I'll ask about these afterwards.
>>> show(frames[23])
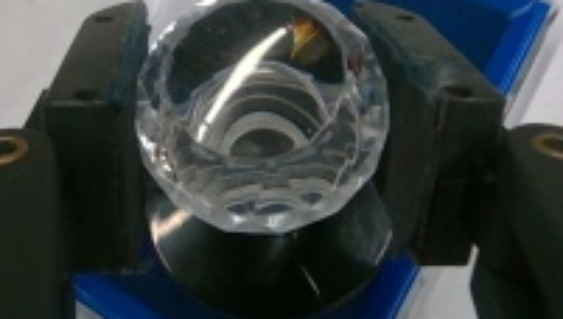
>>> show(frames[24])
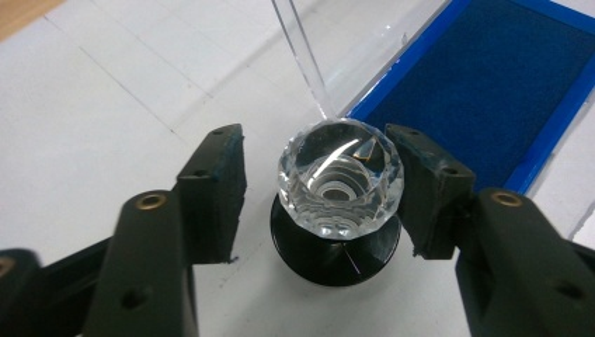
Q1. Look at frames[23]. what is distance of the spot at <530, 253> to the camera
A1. roughly 0.073 m

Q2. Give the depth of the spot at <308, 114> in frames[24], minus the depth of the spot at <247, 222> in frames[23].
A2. 0.083 m

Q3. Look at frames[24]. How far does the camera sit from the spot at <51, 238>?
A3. roughly 0.150 m

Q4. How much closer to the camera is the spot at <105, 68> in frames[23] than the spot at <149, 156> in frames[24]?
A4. 0.081 m

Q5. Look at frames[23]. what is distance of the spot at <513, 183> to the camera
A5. roughly 0.078 m

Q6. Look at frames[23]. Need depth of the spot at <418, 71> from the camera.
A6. roughly 0.088 m

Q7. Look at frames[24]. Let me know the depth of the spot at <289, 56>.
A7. roughly 0.186 m

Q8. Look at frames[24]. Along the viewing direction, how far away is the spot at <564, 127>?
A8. roughly 0.138 m

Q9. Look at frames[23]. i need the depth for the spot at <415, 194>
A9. roughly 0.089 m

